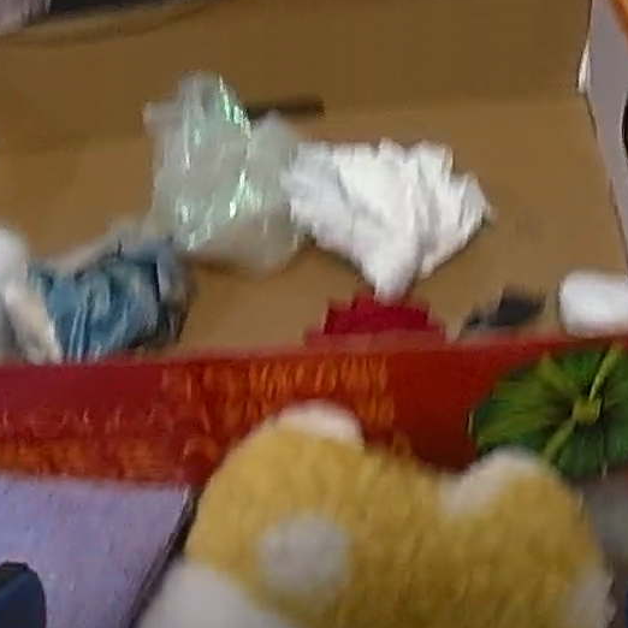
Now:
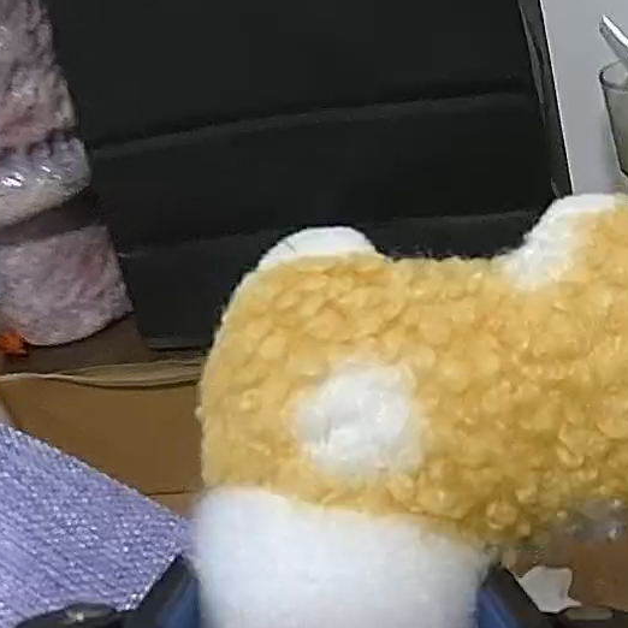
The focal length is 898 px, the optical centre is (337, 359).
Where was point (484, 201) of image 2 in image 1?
out of view
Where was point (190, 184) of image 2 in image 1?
out of view
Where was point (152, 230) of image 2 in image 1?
out of view
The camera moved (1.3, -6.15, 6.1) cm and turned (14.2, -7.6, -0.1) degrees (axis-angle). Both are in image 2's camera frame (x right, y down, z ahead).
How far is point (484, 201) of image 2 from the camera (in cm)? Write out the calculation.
In image 1: out of view, so can't triangulate
Depth by eye ≈ 43.6 cm
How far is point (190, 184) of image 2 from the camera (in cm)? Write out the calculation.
In image 1: out of view, so can't triangulate
Depth by eye ≈ 48.2 cm
